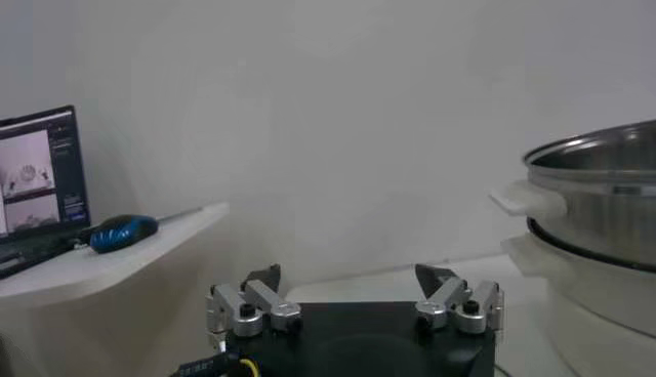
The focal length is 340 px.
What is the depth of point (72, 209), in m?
0.65
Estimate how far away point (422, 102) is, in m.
0.61
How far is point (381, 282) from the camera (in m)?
0.64
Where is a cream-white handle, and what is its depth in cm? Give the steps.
Position in the image: (523, 199)
Endpoints: (489, 193), (566, 205)
Apparent size = sqrt((566 - 489)^2 + (205 - 193)^2) = 78 px
True size ≈ 7.7 cm
Depth = focal length * true size / apparent size = 340 * 7.7 / 78 = 33.6 cm
